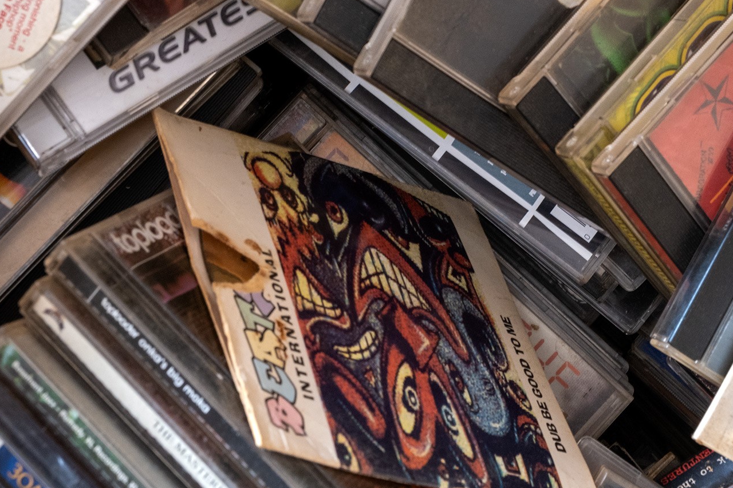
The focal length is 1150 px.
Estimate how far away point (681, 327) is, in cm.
31.8
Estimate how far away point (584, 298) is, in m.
0.402
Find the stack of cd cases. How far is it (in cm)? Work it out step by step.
Location: (497, 197)
Endpoints: (277, 36), (651, 310)
Size in pixels = √((651 - 277)² + (310 - 36)²) = 464 px
Actual size ≈ 15.6 cm
Depth = focal length × actual size / size in pixels = 1150 × 15.6 / 464 = 38.7 cm
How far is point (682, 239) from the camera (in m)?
0.336
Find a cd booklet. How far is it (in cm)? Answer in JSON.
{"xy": [367, 323], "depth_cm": 31.1}
